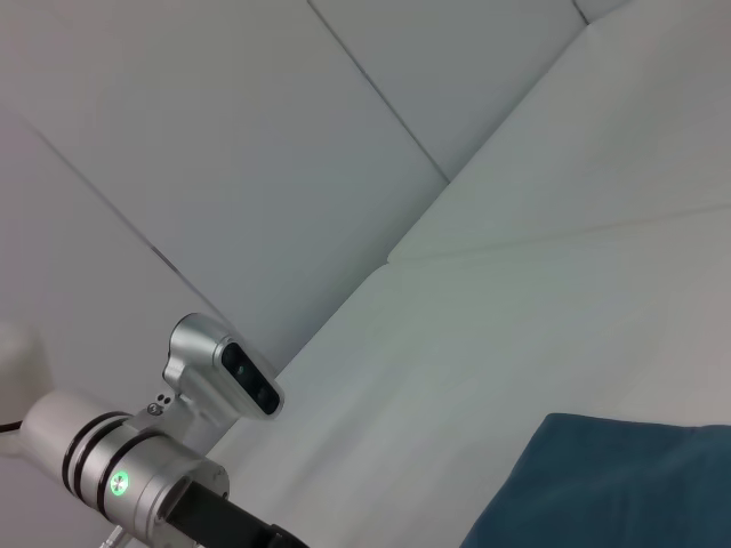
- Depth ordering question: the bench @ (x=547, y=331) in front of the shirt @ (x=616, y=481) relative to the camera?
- no
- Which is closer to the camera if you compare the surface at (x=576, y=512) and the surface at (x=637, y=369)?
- the surface at (x=576, y=512)
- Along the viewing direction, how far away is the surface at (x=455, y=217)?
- 90.5 centimetres
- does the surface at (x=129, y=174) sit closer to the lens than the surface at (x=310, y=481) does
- no
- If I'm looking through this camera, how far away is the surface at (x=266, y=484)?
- 66.8 centimetres
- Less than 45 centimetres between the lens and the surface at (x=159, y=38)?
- no
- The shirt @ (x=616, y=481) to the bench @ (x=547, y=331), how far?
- 17.9 centimetres
